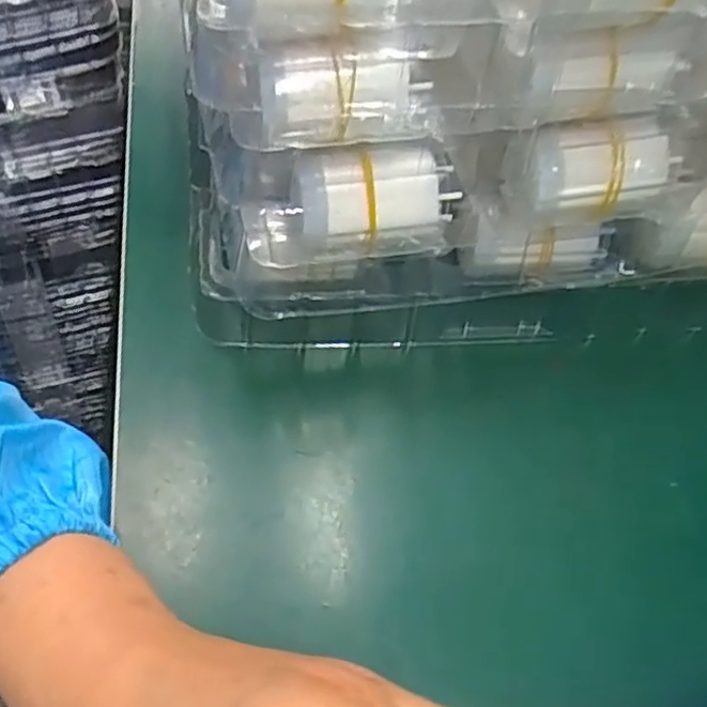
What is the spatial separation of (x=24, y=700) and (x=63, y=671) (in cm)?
1.4

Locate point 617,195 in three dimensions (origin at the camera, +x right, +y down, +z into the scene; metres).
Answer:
(0.102, -0.061, 0.320)

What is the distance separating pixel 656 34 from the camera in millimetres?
290

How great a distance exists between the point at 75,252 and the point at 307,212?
1.511ft

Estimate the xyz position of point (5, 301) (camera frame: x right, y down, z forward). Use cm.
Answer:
(-34.4, -5.1, 68.5)

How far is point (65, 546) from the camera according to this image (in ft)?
0.739

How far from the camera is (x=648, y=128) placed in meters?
0.321

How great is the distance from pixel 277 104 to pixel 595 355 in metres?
0.195

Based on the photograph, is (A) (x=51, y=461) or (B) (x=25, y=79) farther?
(B) (x=25, y=79)

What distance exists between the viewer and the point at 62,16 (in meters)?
0.511

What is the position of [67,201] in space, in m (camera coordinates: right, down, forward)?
(-0.254, -0.132, 0.627)

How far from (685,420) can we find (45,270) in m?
0.555

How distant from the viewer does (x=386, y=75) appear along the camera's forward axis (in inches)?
11.21

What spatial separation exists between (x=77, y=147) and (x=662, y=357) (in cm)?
46.2

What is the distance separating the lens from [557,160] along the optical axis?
0.993 ft

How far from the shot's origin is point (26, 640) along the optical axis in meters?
0.196

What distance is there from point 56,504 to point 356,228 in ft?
0.508

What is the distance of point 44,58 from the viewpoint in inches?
20.90

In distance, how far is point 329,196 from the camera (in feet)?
0.963
